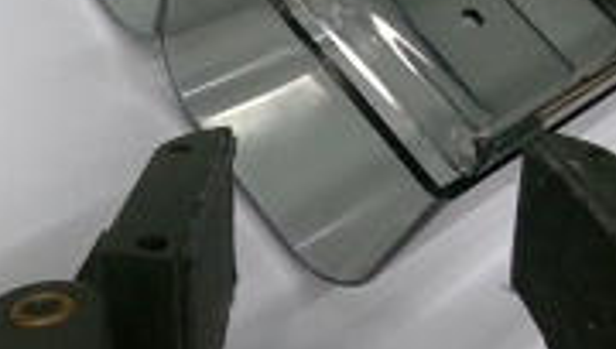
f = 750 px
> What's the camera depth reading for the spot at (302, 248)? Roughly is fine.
134 millimeters
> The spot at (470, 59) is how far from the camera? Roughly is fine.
166 millimeters
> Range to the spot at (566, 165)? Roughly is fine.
80 millimeters
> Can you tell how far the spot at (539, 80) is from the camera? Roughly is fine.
155 millimeters
